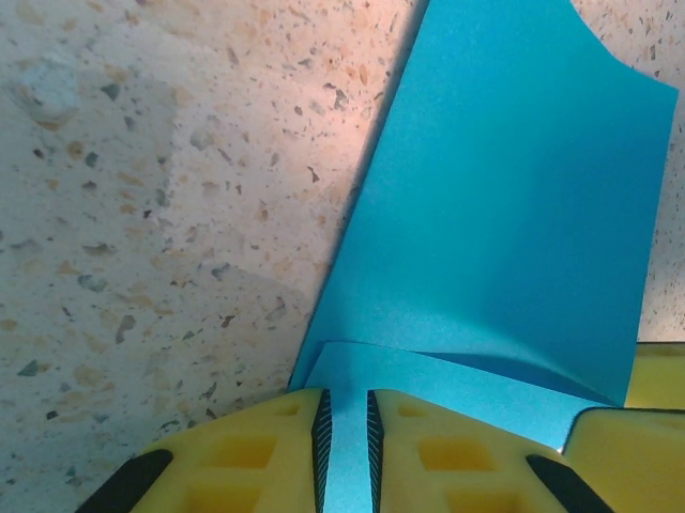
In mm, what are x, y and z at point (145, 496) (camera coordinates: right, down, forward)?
(-25, 31, 53)

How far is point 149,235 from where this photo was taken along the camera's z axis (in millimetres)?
68

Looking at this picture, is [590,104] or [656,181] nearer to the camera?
[590,104]

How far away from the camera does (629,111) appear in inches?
5.19

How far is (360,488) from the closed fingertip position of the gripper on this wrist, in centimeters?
2.9

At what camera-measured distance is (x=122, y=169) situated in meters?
0.064

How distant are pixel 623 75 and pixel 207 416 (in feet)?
0.489

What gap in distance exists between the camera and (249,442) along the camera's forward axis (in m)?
0.069

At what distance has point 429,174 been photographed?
96 mm

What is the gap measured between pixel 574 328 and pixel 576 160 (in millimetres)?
56

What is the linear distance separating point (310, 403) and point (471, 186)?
64 mm

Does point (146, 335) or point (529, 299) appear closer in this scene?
point (146, 335)

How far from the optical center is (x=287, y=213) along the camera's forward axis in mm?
80

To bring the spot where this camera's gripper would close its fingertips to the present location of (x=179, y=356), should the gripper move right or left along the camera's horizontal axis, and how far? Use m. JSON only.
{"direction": "left", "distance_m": 0.031}

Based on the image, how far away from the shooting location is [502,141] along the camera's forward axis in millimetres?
106

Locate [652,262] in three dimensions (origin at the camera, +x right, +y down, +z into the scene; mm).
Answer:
(126, 3, 168)

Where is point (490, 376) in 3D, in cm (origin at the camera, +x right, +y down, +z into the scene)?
(4.4, 3.6, 12.3)

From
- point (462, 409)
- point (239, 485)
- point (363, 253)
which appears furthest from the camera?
point (462, 409)

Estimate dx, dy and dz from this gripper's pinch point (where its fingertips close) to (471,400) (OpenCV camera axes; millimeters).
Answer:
(36, 8, 27)

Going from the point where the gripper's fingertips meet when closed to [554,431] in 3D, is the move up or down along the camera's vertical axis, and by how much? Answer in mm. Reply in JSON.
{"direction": "down", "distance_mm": 26}

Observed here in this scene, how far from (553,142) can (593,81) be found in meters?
0.023

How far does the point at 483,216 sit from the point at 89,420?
0.096m

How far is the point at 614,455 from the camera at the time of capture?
7.6cm

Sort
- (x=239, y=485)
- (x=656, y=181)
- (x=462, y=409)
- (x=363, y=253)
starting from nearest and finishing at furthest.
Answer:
(x=239, y=485) < (x=363, y=253) < (x=462, y=409) < (x=656, y=181)

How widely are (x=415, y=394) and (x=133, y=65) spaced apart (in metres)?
0.094

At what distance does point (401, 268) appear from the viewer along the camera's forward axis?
0.097m
